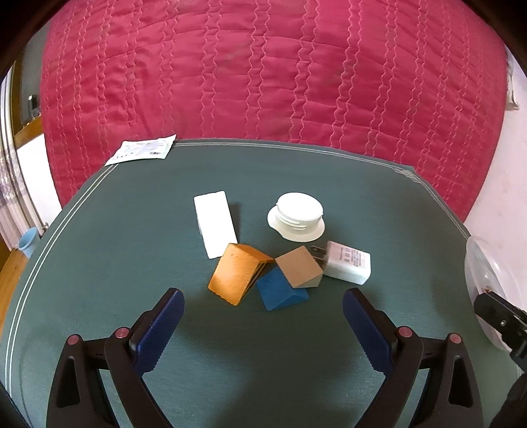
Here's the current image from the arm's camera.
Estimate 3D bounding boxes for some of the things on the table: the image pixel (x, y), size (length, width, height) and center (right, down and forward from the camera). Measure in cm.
blue block: [276, 292], [3.4, 3.0, 1.8], [1.5, 6.0, 15.4] cm
orange wooden block: [240, 265], [4.3, 3.1, 3.1], [-2.0, 4.7, 15.6] cm

